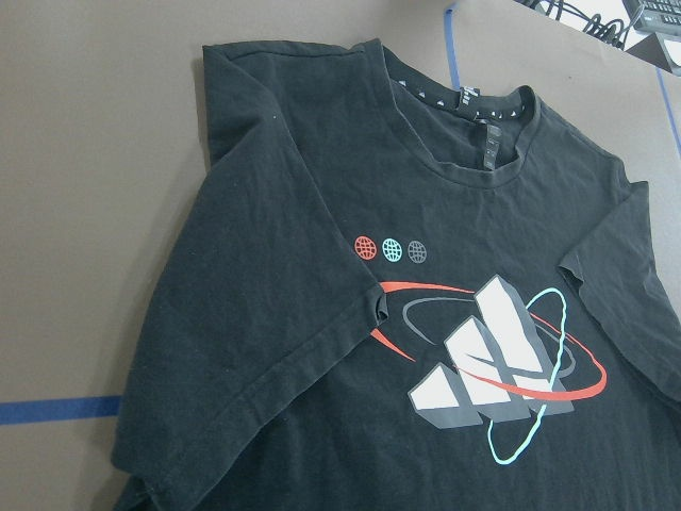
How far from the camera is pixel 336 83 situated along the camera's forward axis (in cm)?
37.9

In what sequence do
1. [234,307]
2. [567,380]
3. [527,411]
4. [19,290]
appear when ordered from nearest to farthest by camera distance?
[19,290] < [234,307] < [527,411] < [567,380]

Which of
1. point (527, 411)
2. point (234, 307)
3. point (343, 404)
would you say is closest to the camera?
point (234, 307)

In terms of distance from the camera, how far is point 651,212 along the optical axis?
57.0cm

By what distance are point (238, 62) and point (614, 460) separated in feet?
1.428

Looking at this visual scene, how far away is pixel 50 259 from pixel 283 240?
0.130 m

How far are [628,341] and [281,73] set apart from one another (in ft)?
1.281

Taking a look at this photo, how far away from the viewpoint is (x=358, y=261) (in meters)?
0.345

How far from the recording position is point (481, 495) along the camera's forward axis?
1.121ft

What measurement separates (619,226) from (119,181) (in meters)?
0.470

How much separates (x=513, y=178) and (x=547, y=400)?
196 mm

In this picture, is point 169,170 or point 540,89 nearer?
point 169,170

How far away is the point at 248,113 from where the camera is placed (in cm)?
31.8

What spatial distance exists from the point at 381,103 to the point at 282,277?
0.558 ft

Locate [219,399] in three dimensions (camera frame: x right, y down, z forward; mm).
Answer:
(-64, 75, 261)

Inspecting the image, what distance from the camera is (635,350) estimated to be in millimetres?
462

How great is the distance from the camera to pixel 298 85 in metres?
0.363

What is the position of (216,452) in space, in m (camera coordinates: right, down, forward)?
(-0.063, 0.098, 0.249)

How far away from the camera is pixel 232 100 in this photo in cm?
31.9

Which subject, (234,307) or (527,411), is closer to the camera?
(234,307)

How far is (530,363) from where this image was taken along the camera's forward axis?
0.403 m

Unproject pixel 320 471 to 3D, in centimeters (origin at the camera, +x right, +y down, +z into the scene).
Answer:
(-1.2, 12.5, 29.0)

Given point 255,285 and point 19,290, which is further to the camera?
point 255,285
